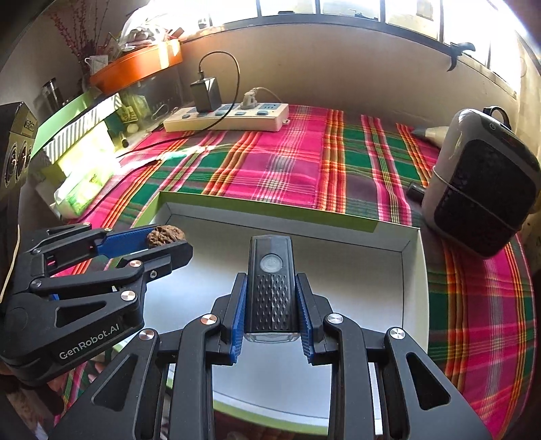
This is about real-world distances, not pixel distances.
(1) How far is the spot at (x=124, y=265) away from the spot at (x=312, y=327)? Reply in plain English.
Solution: Straight line: 101 millimeters.
(2) Please report the distance between the lens and the spot at (x=312, y=327). Reply in plain English.
Solution: The camera is 73 millimeters from the spot at (x=312, y=327).
(3) Please compare the spot at (x=322, y=126) and the spot at (x=297, y=243) and say which is nearer to the camera. Reply in plain English.
Solution: That would be the spot at (x=297, y=243).
